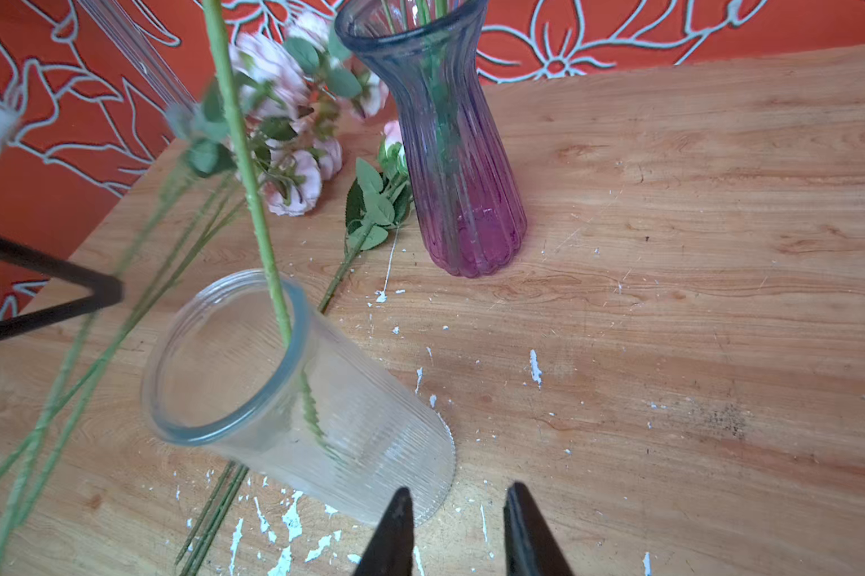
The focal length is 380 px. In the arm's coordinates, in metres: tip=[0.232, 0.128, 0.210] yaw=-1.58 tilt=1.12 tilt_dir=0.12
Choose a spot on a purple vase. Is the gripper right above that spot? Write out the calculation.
Purple vase: at (471, 217)
Spot straight below the gripper: (534, 551)
Error right in the picture ≈ -0.019 m
Error up in the picture ≈ 0.219 m
Picture right, in the arm's axes = (cos(yaw), sin(yaw)) = (cos(-1.58), sin(-1.58)) = (-0.009, -1.000)
Picture up, in the arm's axes = (-sin(yaw), cos(yaw)) = (1.000, -0.009)
Move = error right × picture right + error up × picture up = -0.019 × (-0.009, -1.000) + 0.219 × (1.000, -0.009) = (0.219, 0.017) m
New position = tip + move = (0.232, 0.128) + (0.219, 0.017) = (0.451, 0.145) m
Distance to move = √(0.219² + 0.017²) = 0.220 m
Lined up (within 0.02 m)? 0.220 ≥ 0.02, so no
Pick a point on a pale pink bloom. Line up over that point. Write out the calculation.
Pale pink bloom: at (261, 60)
Spot straight below the gripper: (534, 551)
Error right in the picture ≈ -0.212 m
Error up in the picture ≈ 0.388 m
Picture right, in the arm's axes = (cos(yaw), sin(yaw)) = (cos(-1.58), sin(-1.58)) = (-0.009, -1.000)
Picture up, in the arm's axes = (-sin(yaw), cos(yaw)) = (1.000, -0.009)
Move = error right × picture right + error up × picture up = -0.212 × (-0.009, -1.000) + 0.388 × (1.000, -0.009) = (0.390, 0.209) m
New position = tip + move = (0.232, 0.128) + (0.390, 0.209) = (0.622, 0.337) m
Distance to move = √(0.390² + 0.209²) = 0.442 m
Lined up already (within 0.02 m)? 0.442 ≥ 0.02, so no
